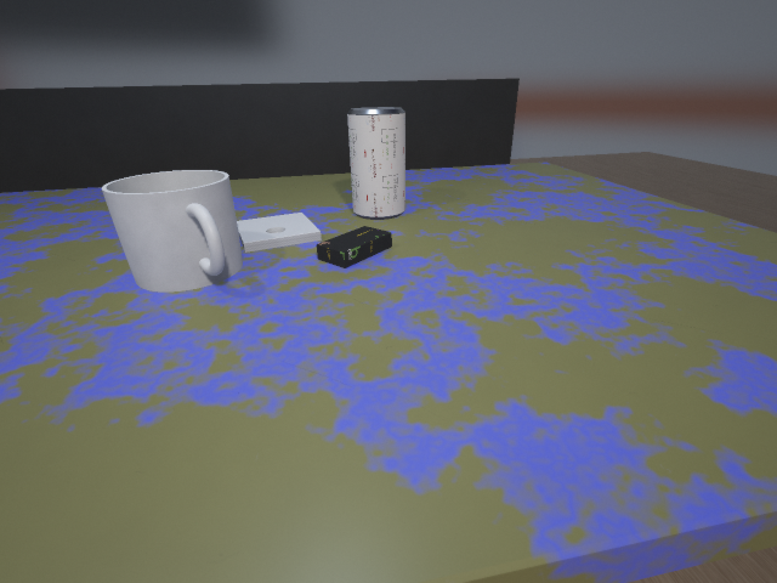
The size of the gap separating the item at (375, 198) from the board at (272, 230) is 6.2 centimetres.
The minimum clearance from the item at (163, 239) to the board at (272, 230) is 1.0 centimetres.
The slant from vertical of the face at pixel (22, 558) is 90°.
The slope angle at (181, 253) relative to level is 88°.
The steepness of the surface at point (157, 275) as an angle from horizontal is 88°.
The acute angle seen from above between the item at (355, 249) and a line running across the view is 51°.
